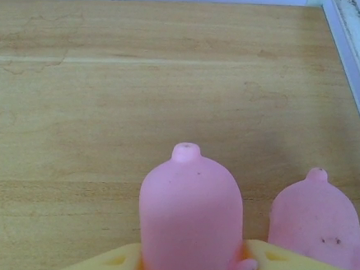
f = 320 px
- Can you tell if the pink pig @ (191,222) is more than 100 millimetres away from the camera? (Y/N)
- N
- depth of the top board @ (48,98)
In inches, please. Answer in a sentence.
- The distance between the lens and the top board @ (48,98) is 6.2 inches.
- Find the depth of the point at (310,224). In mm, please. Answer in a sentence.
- The range from the camera to the point at (310,224) is 98 millimetres.
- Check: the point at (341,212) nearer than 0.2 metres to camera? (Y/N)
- Y
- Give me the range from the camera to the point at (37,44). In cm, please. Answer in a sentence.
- Relative to the camera, the point at (37,44) sits at a depth of 17.7 centimetres.
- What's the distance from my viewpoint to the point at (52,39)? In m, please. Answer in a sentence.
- Relative to the camera, the point at (52,39) sits at a depth of 0.179 metres.
